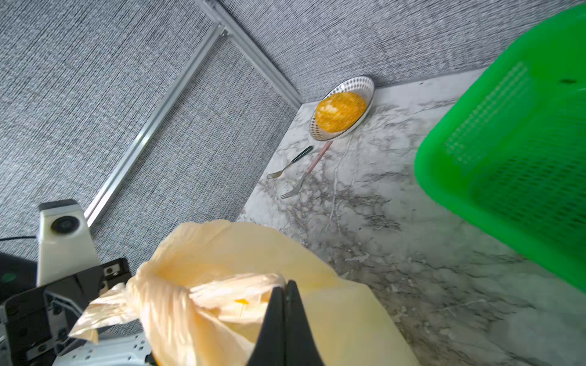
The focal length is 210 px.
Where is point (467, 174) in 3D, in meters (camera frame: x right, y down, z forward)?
(0.269, -0.004, 0.302)

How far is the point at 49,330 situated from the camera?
19.8 centimetres

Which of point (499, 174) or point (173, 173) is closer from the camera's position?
point (499, 174)

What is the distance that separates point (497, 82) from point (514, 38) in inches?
6.36

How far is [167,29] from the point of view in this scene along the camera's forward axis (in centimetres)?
64.0

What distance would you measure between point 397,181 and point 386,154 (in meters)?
0.074

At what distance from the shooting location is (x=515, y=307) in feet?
0.740

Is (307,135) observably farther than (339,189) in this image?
Yes

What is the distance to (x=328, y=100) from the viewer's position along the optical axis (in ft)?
1.840

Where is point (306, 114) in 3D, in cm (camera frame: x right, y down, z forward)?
(8.3, -23.3, 80.8)

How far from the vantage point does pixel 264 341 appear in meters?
0.063

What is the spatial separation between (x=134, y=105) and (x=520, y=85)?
858 mm

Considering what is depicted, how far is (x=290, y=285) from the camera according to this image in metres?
0.089

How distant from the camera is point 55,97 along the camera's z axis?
0.537 meters

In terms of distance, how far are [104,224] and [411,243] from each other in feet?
2.670

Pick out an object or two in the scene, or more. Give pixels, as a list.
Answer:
- knot (159, 295)

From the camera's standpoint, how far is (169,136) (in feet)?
2.247

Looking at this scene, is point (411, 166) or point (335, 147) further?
point (335, 147)
